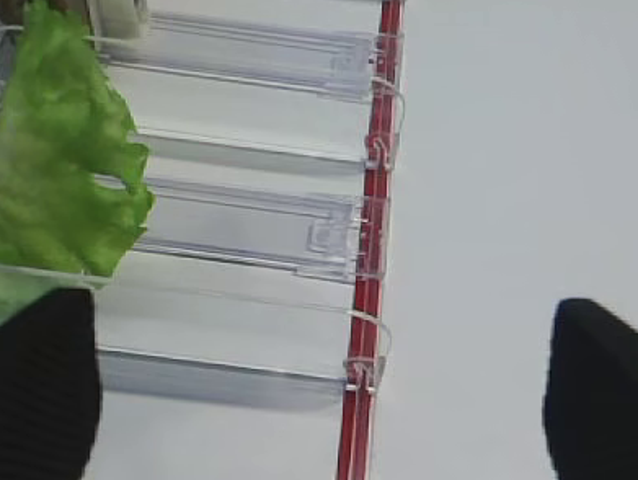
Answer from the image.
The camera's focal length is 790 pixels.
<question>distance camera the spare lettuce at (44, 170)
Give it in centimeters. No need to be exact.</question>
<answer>about 28 cm</answer>
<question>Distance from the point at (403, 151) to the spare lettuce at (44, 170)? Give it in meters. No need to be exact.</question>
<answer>about 0.16 m</answer>
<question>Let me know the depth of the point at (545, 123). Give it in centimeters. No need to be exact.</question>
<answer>about 38 cm</answer>
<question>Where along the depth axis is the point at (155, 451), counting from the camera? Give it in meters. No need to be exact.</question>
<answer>about 0.29 m</answer>
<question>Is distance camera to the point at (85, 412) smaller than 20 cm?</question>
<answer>yes</answer>
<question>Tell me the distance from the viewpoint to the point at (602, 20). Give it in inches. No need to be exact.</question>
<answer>about 17 in</answer>
